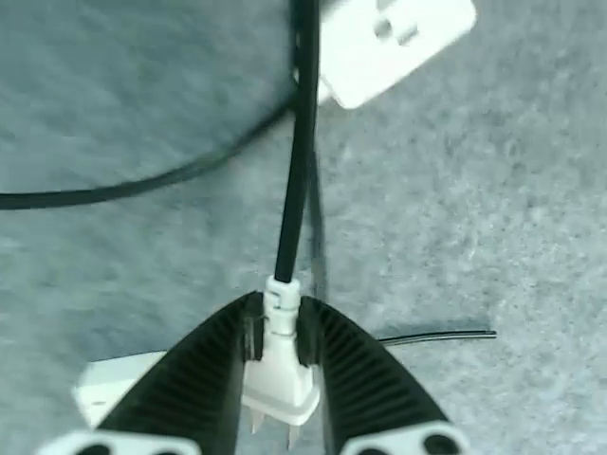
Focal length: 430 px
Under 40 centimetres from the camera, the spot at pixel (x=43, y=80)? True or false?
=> true
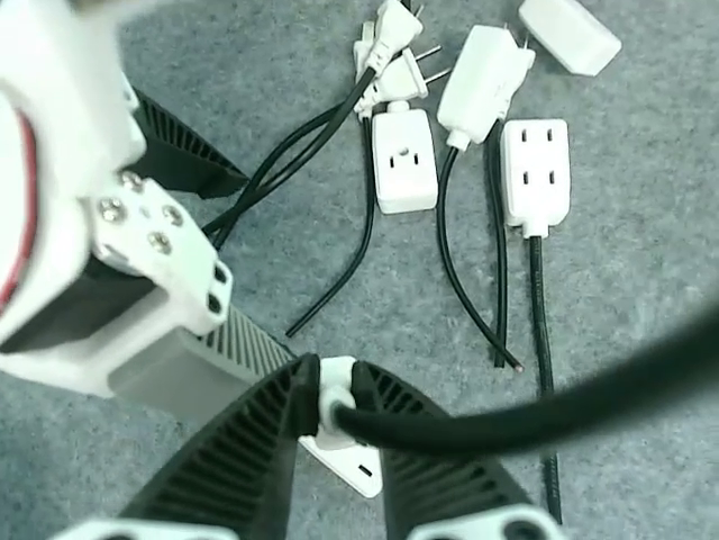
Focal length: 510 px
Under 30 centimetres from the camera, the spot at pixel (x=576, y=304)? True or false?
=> true
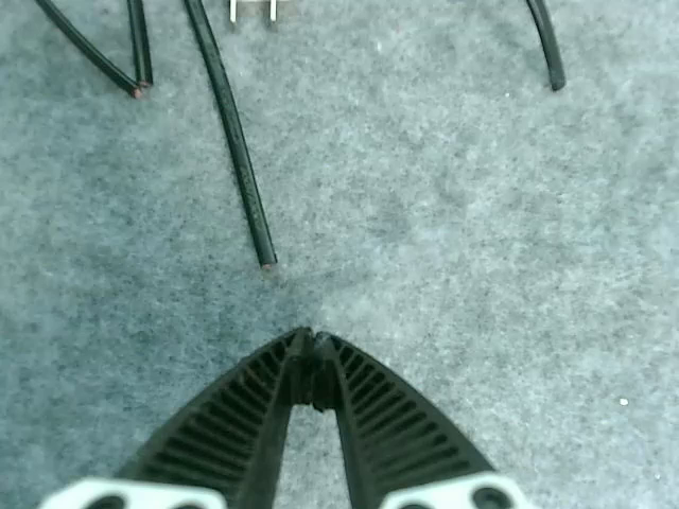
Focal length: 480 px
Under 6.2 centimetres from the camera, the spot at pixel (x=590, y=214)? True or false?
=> false
